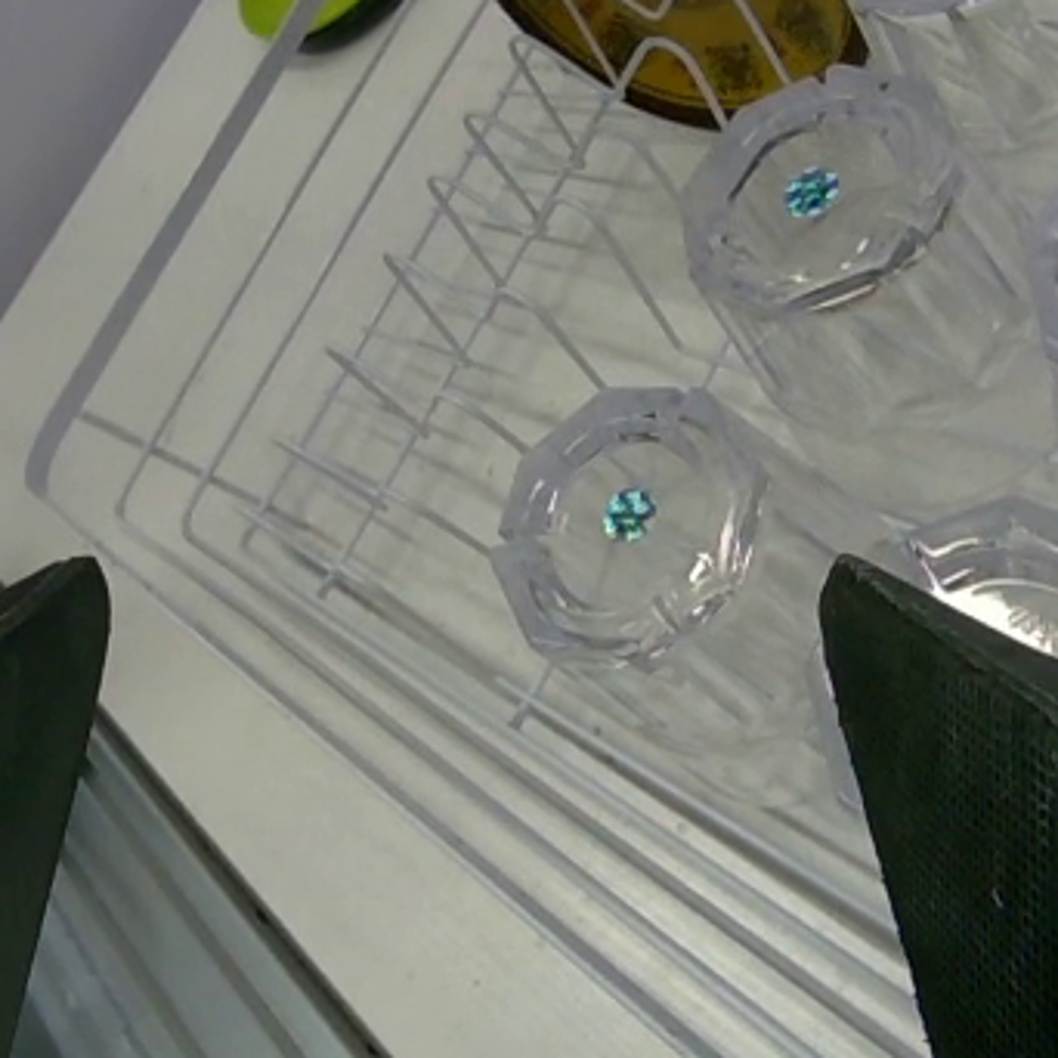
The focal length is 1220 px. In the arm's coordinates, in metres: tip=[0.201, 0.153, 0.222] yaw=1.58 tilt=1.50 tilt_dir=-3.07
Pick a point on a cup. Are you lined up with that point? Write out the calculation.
Cup: pixel (629, 521)
Spot straight below the gripper: (1021, 865)
Offset right in the image ≈ -0.033 m
Offset up in the image ≈ 0.056 m
Image right, in the arm's axes = (cos(yaw), sin(yaw)) = (cos(1.58), sin(1.58)) = (-0.009, 1.000)
Image up, in the arm's axes = (-sin(yaw), cos(yaw)) = (-1.000, -0.009)
Move = offset right * image right + offset up * image up = -0.033 * (-0.009, 1.000) + 0.056 * (-1.000, -0.009) = (-0.056, -0.034) m
New position = tip + move = (0.201, 0.153) + (-0.056, -0.034) = (0.145, 0.119) m
Distance to move = sqrt((-0.056)^2 + (-0.034)^2) = 0.066 m
Lined up (within 0.02 m)? 0.066 >= 0.02, so no
